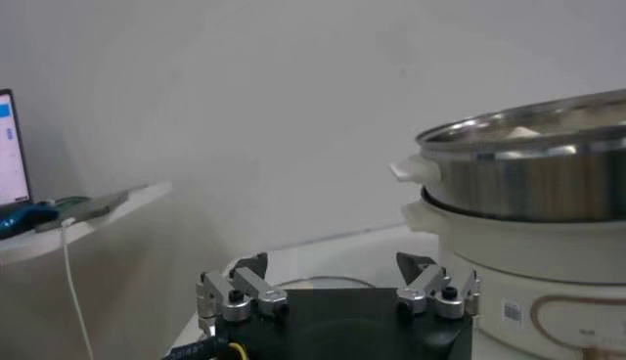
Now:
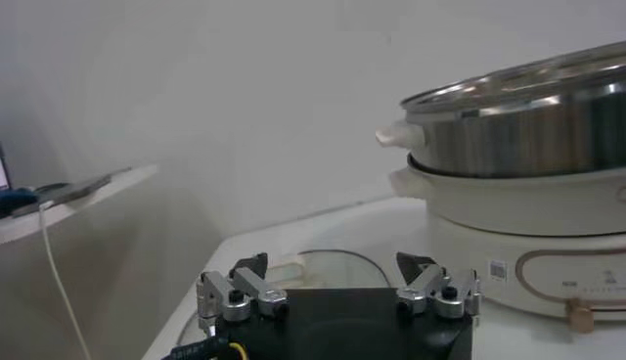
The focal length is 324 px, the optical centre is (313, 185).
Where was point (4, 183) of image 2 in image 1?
[25, 194]
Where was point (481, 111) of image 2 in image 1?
[497, 154]
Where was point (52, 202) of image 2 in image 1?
[73, 219]
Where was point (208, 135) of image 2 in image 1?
[224, 156]
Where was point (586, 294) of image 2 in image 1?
[604, 344]
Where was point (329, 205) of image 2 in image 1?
[339, 230]
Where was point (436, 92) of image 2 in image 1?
[451, 126]
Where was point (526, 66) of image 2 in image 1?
[541, 105]
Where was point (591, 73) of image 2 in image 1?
[608, 127]
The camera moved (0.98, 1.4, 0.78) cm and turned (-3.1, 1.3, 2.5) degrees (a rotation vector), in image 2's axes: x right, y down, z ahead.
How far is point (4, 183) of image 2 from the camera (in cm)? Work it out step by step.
In image 1: (25, 194)
Lens distortion: small
Corrected for the turn = (25, 194) rotated by (3.1, -1.3, -2.5) degrees = (12, 189)
Parallax in x = 12 - 4 = 8 px, too small to triangulate
Depth: about 65.1 cm
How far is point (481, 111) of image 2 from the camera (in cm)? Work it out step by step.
In image 1: (497, 154)
Lens distortion: small
Corrected for the turn = (497, 154) rotated by (3.1, -1.3, -2.5) degrees = (487, 129)
Parallax in y = 129 - 111 = 18 px
Pixels from centre = 129 - 185 = -56 px
Depth = (focal length * move down - pixels from centre * move ahead) / parallax = (324 * 1.4 - (-56) * 0.78) / 18 = (453.6 - (-43.68)) / 18 = 497.28 / 18 = 27.6 cm
